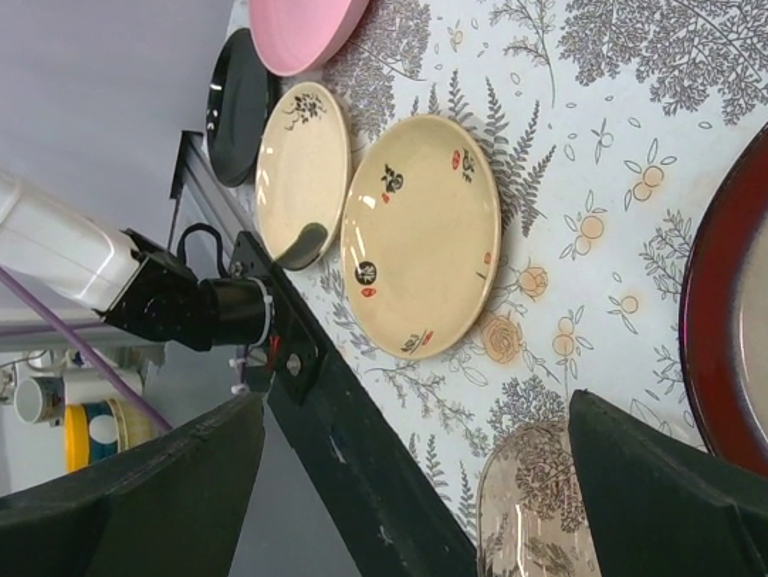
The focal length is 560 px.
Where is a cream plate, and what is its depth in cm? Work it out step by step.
Pixel: (422, 233)
Endpoints: (421, 115), (421, 358)
Size in pixels = 358 − 115 = 243 px
Physical size ≈ 14.9 cm
Distance = focal length × physical size / size in pixels = 560 × 14.9 / 243 = 34.3 cm
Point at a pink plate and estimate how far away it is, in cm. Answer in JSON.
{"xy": [301, 23], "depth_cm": 47.1}
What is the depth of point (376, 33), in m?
0.399
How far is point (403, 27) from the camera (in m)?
0.376
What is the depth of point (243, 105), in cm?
54.4
